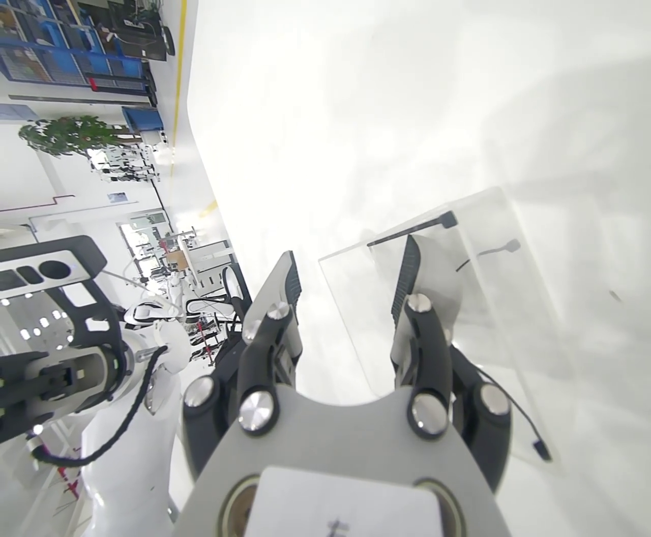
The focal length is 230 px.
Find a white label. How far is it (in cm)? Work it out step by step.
Position in the image: (295, 502)
Edge pixels: (254, 501), (437, 501)
Apparent span = 437 − 254 = 183 px
Physical span ≈ 3.4 cm
Depth = focal length × physical span ÷ apparent span = 230 × 3.4 ÷ 183 = 4.3 cm
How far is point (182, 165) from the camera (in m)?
3.953
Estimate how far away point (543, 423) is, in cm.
10.7
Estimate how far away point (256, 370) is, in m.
0.066
